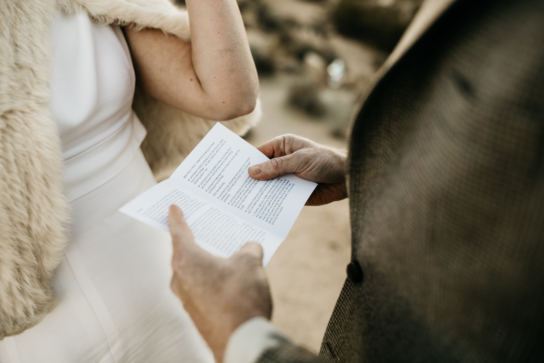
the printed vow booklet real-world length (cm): 20.0
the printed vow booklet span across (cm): 13.9
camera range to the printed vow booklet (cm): 39.6
